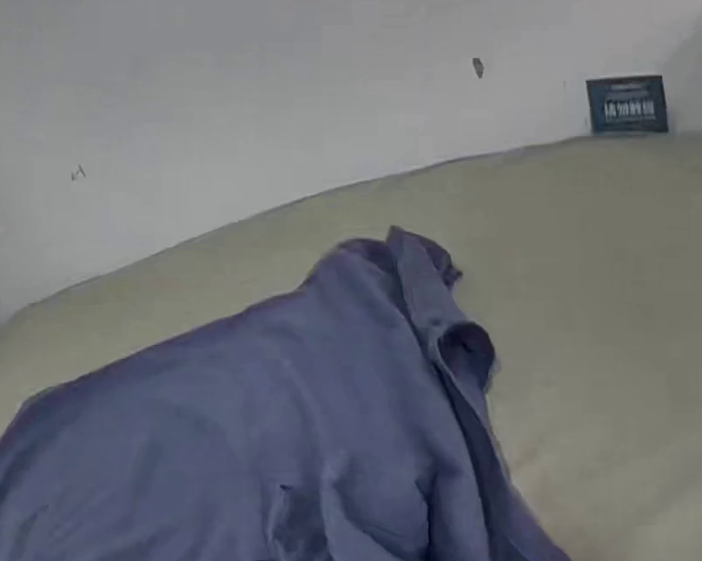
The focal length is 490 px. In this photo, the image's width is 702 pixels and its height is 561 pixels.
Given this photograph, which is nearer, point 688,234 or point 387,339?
point 387,339

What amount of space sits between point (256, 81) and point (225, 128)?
0.127m

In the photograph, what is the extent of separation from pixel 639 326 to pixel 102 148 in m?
1.240

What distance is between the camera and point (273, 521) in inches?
10.45

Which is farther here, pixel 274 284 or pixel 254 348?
pixel 274 284

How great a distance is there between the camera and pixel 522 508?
8.71 inches

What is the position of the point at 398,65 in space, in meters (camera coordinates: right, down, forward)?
(0.075, -0.457, 1.005)

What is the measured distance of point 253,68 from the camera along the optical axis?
1044 millimetres

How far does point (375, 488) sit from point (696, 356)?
0.779 feet

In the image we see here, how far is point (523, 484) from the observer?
24.6cm

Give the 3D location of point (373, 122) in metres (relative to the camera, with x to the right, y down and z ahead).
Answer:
(0.034, -0.342, 1.061)

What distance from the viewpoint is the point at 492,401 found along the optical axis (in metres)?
0.315

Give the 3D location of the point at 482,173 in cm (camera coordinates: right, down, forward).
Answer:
(21.5, -19.0, 82.8)

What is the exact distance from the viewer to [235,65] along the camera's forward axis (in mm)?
1045

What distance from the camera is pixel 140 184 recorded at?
3.886 ft

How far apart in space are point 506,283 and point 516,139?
687 millimetres

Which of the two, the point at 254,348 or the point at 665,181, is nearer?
the point at 254,348

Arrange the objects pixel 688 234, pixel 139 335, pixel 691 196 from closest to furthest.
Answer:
pixel 688 234 < pixel 691 196 < pixel 139 335

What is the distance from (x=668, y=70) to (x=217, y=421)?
1.103 metres

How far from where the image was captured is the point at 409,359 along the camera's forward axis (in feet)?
1.113

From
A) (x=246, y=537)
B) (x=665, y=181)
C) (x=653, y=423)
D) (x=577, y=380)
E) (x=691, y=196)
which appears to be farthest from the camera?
(x=665, y=181)

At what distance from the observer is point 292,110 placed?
107.3cm

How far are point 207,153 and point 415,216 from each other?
0.638 metres
